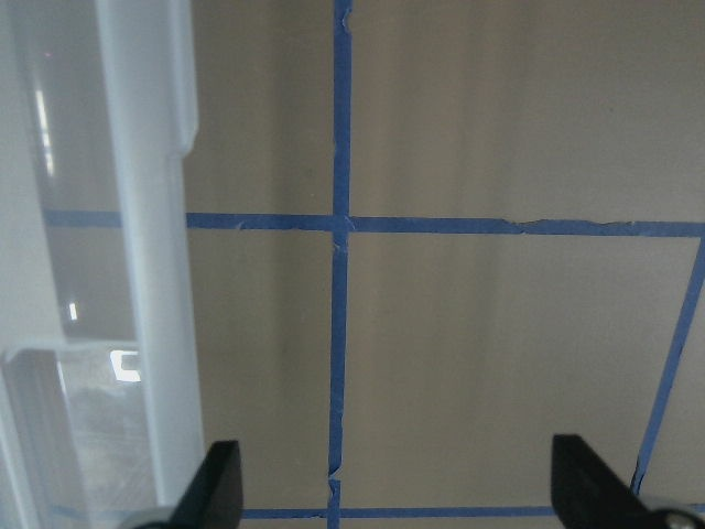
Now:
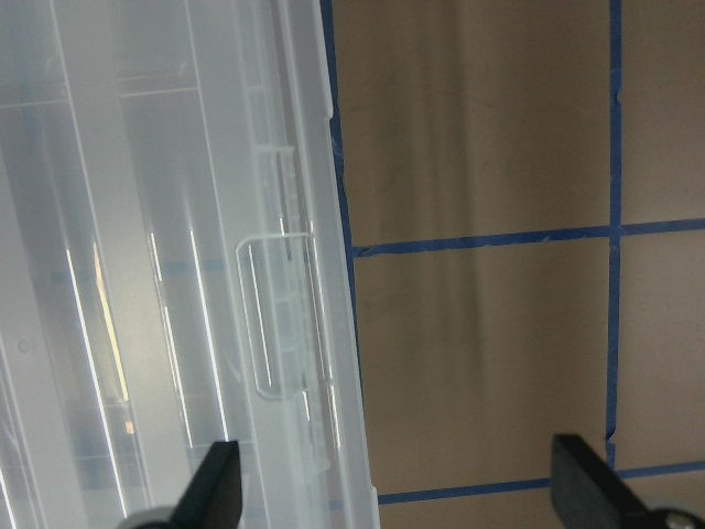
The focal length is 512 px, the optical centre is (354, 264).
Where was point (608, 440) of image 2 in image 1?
[331, 475]
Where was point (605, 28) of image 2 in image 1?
out of view
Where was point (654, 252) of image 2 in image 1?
[396, 259]
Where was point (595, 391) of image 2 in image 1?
[312, 420]
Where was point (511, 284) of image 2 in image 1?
[193, 281]
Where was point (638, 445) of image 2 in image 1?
[368, 484]
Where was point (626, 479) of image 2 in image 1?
[352, 518]
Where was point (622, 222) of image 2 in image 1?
[351, 213]
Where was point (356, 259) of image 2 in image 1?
out of view
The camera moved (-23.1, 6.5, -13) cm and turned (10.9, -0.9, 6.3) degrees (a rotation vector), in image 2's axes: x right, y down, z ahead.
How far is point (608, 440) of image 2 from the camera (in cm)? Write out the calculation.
In image 1: (331, 475)
Lens distortion: small
Corrected for the turn = (331, 475) rotated by (-10.9, 0.9, -6.3) degrees = (369, 601)
Disparity in x = 369 - 608 = -239 px
Pixels from centre = 369 - 354 = 15 px
Depth = (focal length * move right - pixels from centre * move ahead) / disparity = (512 * (-23.1) - 15 * (-13)) / (-239) = (-11827.2 - (-195)) / (-239) = -11632.2 / (-239) = 48.7 cm
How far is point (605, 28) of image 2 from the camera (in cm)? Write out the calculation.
In image 1: out of view, so can't triangulate
Estimated depth: about 41.7 cm
